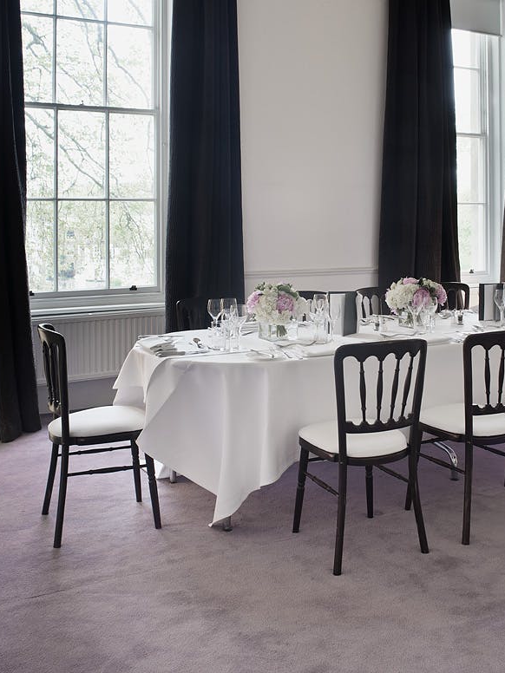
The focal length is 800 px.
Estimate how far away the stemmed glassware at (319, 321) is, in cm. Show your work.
Endpoints: (319, 293), (320, 343)
Real span ≈ 25.9 cm
Apparent span = √((320 − 319)² + (343 − 293)²) = 50 px
Distance = focal length × real span ÷ apparent span = 800 × 25.9 ÷ 50 = 414.4 cm
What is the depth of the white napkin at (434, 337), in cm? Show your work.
Endpoints: (418, 337), (453, 335)
Real span ≈ 18.9 cm
Apparent span = √((453 − 418)² + (337 − 335)²) = 35 px
Distance = focal length × real span ÷ apparent span = 800 × 18.9 ÷ 35 = 432.0 cm
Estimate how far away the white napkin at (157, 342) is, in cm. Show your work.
Endpoints: (137, 342), (175, 341)
Real span ≈ 19.7 cm
Apparent span = √((175 − 137)² + (342 − 341)²) = 38 px
Distance = focal length × real span ÷ apparent span = 800 × 19.7 ÷ 38 = 414.7 cm
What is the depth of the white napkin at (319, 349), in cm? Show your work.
Endpoints: (300, 351), (339, 345)
Real span ≈ 19.1 cm
Apparent span = √((339 − 300)² + (351 − 345)²) = 39 px
Distance = focal length × real span ÷ apparent span = 800 × 19.1 ÷ 39 = 391.8 cm
